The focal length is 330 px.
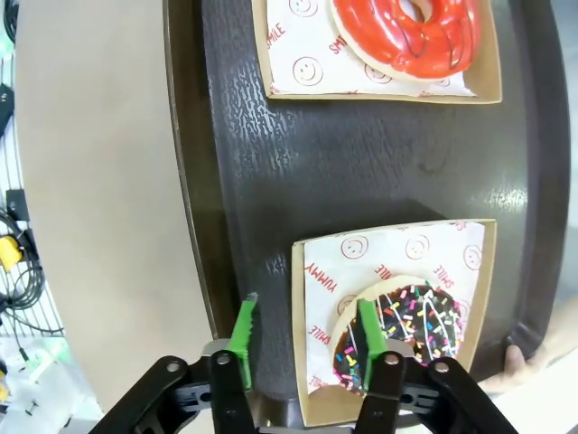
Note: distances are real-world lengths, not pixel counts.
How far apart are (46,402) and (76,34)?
0.63 meters

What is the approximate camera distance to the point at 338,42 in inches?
6.62

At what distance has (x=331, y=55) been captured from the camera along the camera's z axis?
0.17 meters

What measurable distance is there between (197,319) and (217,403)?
36.9cm

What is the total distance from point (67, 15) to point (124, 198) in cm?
27.5

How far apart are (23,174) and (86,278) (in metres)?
0.17

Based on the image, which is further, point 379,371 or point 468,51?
point 468,51

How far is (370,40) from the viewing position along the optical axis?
148 millimetres

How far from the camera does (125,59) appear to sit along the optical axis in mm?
331

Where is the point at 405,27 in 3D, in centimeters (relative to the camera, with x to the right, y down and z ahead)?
(6.1, -10.4, 14.3)

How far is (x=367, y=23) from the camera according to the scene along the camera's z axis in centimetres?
14.4

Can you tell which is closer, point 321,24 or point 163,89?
point 321,24

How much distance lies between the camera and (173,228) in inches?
15.31

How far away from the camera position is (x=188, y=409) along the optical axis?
92 millimetres

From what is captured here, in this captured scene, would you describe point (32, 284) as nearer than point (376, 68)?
No

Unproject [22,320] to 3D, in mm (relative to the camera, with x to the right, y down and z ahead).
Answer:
(-580, 206, 516)

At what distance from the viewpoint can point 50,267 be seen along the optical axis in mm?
373
